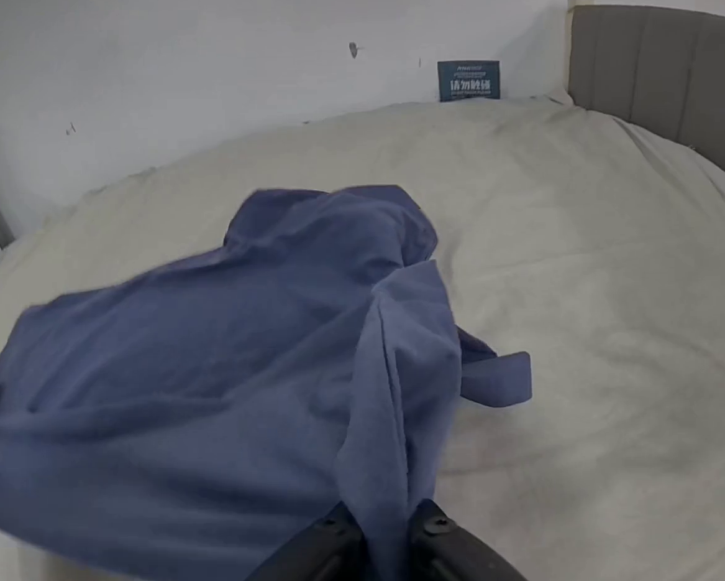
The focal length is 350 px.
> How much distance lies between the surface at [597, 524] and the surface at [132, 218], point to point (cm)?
About 76.7cm.
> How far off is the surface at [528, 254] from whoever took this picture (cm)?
Somewhere near 28.1cm.
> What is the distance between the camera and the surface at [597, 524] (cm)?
Its depth is about 12.3cm.
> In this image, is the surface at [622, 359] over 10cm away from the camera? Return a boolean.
true
